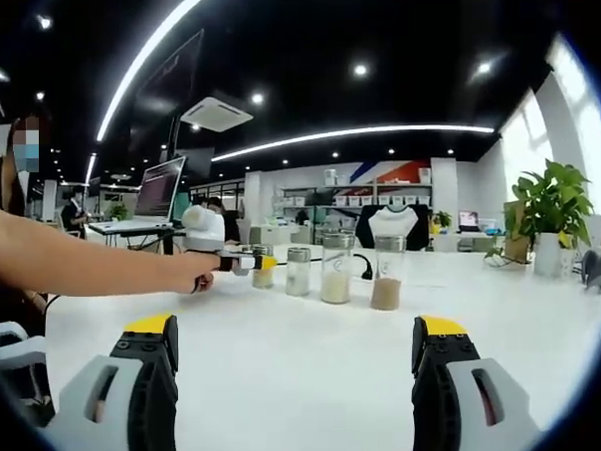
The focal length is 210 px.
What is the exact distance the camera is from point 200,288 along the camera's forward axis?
34.0cm

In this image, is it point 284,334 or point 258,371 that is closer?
point 258,371

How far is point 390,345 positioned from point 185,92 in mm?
775

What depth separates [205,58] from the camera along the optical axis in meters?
1.807

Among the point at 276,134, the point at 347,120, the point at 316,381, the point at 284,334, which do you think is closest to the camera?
the point at 316,381

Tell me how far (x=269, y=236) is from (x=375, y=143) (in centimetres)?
345.8

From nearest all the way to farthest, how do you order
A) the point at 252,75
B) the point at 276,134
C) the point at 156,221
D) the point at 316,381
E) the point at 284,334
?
the point at 316,381 < the point at 284,334 < the point at 156,221 < the point at 252,75 < the point at 276,134

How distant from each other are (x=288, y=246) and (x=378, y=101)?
3.168 m

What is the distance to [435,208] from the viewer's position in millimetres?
4131

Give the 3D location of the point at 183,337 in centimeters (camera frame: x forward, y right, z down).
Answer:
(20.2, -14.2, 13.7)

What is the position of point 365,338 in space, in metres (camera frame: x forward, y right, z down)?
(0.224, 0.081, 0.140)

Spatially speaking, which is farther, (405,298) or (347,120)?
(347,120)

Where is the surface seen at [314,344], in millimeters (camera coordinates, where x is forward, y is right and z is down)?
(217, 17, 139)

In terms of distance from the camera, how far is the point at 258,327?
0.255 meters

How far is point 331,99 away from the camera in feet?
9.817

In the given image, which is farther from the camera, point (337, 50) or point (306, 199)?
point (306, 199)

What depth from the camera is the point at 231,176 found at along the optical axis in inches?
226.11

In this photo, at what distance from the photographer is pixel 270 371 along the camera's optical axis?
16.5cm

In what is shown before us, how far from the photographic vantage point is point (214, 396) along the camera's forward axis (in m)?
0.118

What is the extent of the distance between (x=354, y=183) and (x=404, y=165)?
4.631 feet

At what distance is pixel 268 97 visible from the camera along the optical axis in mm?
2915

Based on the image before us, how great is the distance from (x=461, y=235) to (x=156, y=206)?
295.1cm

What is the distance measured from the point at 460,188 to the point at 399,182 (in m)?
1.597
